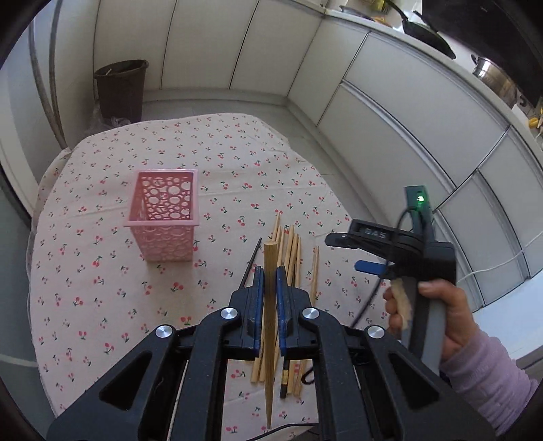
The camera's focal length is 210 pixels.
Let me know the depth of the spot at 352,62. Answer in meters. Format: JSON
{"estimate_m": 0.733}
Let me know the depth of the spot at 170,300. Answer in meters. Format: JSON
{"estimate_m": 0.229}
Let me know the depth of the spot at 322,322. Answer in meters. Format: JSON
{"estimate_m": 0.072}
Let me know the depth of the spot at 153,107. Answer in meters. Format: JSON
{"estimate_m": 0.876}
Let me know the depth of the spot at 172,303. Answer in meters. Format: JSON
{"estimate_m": 0.228}
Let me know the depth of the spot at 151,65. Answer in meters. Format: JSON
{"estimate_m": 0.705}
